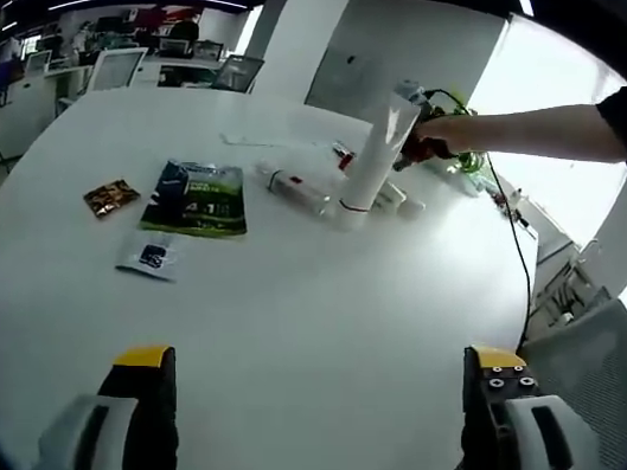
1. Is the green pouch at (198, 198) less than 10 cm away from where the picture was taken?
No
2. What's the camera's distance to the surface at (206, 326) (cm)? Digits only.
16.9
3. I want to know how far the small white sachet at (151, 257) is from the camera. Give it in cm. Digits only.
19.2
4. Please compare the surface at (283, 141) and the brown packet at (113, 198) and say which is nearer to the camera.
brown packet at (113, 198)
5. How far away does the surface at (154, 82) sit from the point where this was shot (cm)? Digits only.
152.6
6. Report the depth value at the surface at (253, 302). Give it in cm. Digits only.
20.2
